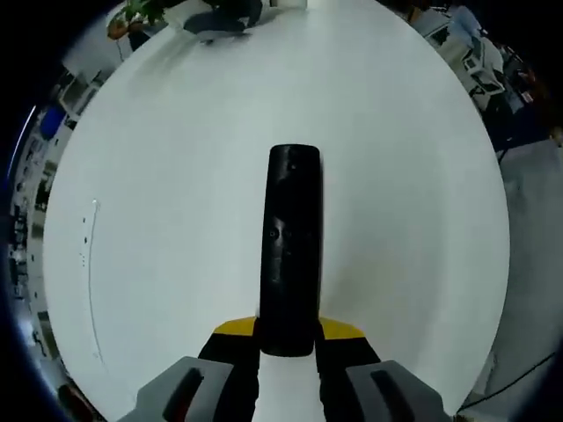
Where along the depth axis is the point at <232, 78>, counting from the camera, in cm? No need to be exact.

Its depth is about 16 cm.

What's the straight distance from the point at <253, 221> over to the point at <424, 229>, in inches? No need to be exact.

My estimate is 6 in.

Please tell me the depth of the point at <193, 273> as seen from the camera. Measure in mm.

It's roughly 133 mm from the lens.

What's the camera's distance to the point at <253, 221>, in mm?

It's 136 mm away.

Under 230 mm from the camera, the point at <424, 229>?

Yes.

